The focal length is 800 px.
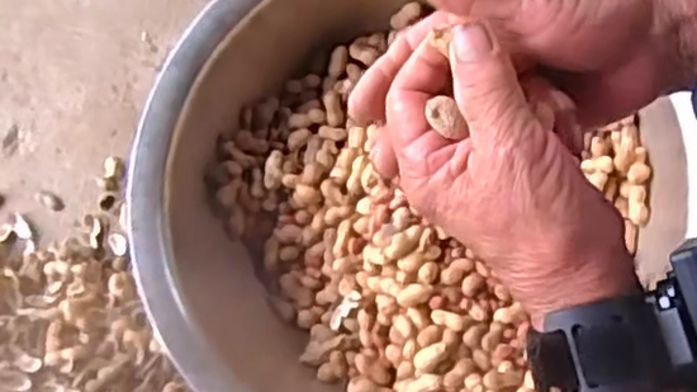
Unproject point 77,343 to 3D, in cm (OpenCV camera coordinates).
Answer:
(-23.2, 12.7, 74.2)

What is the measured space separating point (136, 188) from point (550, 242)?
1.447 ft

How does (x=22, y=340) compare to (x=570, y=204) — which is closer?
(x=570, y=204)

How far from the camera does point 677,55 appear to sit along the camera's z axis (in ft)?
1.013

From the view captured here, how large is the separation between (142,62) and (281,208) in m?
0.225

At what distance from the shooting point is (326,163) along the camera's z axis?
28.10 inches

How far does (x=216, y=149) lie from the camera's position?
2.349ft

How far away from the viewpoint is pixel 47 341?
73.9 cm

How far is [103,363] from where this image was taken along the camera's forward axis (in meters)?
0.737

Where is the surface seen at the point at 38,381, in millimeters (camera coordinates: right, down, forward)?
(-258, 156, 726)

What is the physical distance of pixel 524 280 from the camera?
0.287 metres

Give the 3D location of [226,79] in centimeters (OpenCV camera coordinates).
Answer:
(-10.2, -10.1, 70.1)

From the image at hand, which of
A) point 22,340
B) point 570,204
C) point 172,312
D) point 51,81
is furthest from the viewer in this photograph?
point 51,81

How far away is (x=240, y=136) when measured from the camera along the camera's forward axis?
722 millimetres

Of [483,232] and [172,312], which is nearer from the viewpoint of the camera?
[483,232]

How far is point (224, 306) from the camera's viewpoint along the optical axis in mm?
713

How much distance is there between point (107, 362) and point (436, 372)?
0.971 ft

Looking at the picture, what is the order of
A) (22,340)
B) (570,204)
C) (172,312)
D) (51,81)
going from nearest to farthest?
(570,204), (172,312), (22,340), (51,81)

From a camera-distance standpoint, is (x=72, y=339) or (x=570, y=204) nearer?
(x=570, y=204)

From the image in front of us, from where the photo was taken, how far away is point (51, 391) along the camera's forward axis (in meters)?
0.717

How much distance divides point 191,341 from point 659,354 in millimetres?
422

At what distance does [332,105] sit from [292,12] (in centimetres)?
9.2

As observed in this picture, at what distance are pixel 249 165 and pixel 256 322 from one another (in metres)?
0.137
